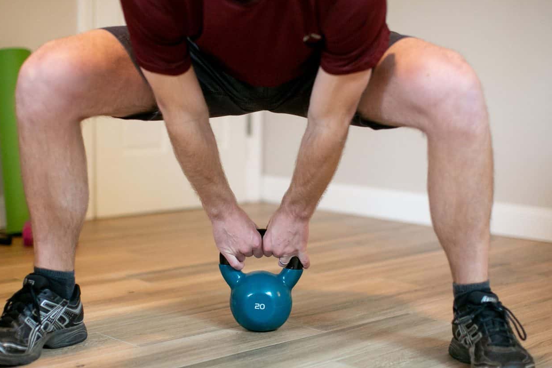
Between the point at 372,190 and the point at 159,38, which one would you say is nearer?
the point at 159,38

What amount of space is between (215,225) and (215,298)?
36 cm

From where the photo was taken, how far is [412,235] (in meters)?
2.77

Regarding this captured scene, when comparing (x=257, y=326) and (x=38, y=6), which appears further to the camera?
(x=38, y=6)

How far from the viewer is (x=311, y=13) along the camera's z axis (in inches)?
43.8

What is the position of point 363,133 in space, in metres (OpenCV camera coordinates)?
(0.40, -0.23, 3.27)

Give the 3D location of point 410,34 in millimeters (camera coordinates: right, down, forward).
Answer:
(574, -637, 3040)

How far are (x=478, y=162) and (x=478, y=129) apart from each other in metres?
0.06

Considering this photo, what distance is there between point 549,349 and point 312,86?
0.69m

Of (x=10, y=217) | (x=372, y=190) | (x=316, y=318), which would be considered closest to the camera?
(x=316, y=318)

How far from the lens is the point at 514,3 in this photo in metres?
2.74

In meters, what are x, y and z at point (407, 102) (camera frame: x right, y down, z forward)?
(0.24, -0.15, 1.27)

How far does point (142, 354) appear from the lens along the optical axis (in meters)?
1.30

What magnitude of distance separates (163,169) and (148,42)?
2.17 metres

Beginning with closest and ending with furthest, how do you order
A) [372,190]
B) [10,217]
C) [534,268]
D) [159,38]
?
[159,38]
[534,268]
[10,217]
[372,190]

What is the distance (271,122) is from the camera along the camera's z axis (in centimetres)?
365

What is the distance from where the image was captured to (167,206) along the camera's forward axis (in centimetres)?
331

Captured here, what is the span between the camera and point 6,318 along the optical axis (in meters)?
1.24

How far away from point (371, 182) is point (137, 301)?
176 cm

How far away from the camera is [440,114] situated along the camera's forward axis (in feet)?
4.05

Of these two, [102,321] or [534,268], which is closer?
[102,321]

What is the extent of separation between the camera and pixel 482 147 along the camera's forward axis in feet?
4.08

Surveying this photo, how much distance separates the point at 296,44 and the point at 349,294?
32.9 inches
